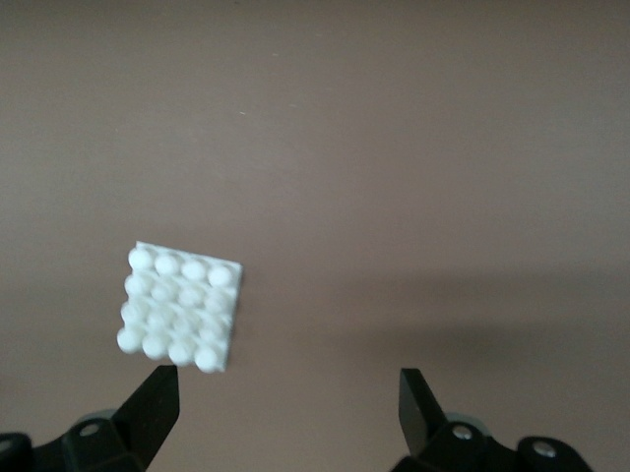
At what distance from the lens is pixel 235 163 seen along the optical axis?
43.0 cm

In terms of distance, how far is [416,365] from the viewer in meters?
0.419

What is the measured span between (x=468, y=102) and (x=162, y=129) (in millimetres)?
339

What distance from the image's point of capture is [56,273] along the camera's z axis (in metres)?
0.463

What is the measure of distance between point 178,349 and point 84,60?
356 mm

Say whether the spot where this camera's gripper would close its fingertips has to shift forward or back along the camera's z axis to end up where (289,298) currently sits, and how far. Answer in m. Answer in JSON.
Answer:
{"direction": "forward", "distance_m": 0.268}

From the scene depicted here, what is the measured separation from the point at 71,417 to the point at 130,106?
390 millimetres

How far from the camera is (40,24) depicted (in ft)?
1.467

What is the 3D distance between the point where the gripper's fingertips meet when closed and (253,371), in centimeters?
30.1

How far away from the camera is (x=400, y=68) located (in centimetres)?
40.5

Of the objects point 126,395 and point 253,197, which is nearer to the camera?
point 253,197

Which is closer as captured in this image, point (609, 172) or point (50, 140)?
point (609, 172)

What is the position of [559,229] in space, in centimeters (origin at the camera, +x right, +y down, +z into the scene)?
(25.3, -0.8, 39.5)

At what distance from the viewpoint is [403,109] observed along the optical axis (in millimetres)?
406

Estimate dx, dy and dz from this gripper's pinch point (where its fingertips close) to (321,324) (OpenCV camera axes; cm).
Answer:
(1.5, 3.8, 26.5)

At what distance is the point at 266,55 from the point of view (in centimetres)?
42.0

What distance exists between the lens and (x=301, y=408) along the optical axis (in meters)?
0.437

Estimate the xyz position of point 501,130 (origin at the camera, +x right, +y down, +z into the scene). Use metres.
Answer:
(0.193, -0.112, 0.396)

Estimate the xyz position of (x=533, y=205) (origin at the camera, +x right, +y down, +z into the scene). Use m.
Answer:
(0.226, -0.034, 0.397)

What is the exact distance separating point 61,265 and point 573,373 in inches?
23.58

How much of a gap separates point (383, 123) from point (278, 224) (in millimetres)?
159

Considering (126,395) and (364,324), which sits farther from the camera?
(126,395)

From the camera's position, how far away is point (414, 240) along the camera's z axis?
1.352 feet

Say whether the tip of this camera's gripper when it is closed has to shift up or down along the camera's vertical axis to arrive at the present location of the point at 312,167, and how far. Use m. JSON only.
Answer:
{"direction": "up", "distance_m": 0.137}

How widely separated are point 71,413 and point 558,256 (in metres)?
0.600
